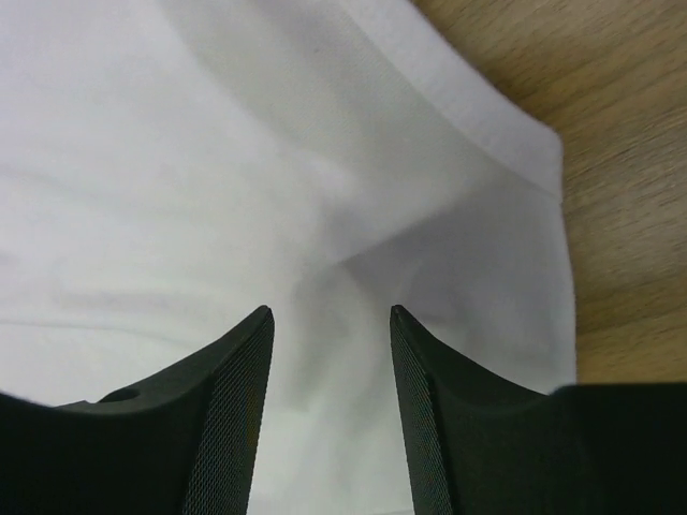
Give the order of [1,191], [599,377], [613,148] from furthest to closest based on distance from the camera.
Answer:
[1,191], [599,377], [613,148]

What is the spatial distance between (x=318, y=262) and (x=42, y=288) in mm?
193

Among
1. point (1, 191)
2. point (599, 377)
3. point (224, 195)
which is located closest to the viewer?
point (599, 377)

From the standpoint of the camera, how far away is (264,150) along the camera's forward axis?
158 millimetres

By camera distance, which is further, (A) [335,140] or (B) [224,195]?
(B) [224,195]

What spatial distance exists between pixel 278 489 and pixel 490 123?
215 millimetres

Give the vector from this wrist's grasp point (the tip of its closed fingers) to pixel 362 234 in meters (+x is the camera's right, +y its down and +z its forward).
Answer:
(0.012, -0.029, 0.006)

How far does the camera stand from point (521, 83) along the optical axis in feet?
0.387

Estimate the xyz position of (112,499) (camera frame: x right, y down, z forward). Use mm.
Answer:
(-31, 32, 55)

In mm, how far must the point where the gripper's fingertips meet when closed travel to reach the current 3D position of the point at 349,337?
28

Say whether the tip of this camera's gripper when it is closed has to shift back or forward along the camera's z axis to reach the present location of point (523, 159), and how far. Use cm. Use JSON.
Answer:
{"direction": "back", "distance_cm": 2.4}

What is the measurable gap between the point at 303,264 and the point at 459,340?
0.220 ft

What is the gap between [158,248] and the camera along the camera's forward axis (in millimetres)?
200

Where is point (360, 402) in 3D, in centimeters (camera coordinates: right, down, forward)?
(0.6, 6.3, 18.5)

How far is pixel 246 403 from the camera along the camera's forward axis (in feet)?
0.356

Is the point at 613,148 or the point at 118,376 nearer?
the point at 613,148

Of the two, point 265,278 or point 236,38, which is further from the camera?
point 265,278

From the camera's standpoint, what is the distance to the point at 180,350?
221 millimetres

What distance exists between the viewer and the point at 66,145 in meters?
0.199

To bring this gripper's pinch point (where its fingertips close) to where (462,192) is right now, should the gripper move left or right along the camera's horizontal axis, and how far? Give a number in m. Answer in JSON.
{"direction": "right", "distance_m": 0.043}

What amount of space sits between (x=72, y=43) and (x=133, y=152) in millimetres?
50

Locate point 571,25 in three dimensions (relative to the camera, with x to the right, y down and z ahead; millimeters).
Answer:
(59, -61, 109)

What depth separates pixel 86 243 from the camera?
21.9 centimetres

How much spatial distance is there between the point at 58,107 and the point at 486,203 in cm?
19.4

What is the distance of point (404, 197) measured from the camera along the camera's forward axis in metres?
0.143

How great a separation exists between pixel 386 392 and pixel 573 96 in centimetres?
12.7

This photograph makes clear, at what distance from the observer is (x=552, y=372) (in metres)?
0.145
